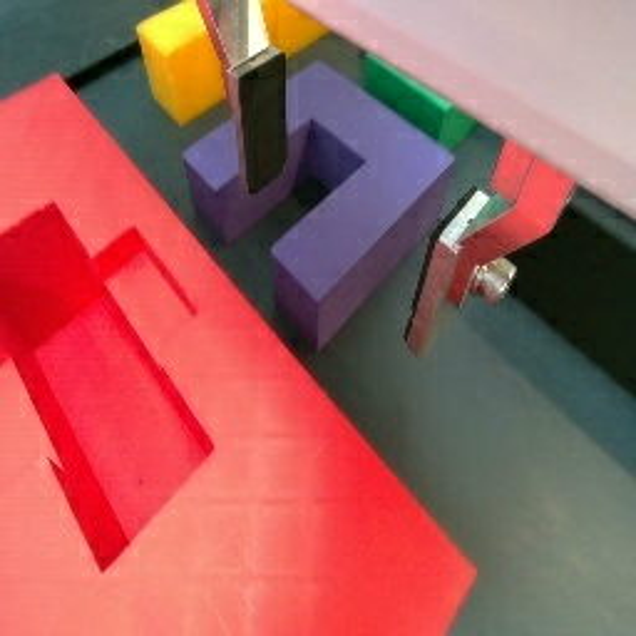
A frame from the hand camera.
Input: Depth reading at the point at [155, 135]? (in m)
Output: around 0.252 m
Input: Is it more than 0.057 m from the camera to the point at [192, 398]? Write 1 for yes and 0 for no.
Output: 1
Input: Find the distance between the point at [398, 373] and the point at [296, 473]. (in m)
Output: around 0.086 m
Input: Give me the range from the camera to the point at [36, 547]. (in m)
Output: around 0.094 m
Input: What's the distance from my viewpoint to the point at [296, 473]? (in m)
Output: around 0.102 m
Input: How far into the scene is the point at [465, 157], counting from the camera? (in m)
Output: around 0.243 m
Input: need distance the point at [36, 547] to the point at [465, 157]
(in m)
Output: around 0.252 m
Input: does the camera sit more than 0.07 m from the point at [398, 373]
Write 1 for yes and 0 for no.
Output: 1
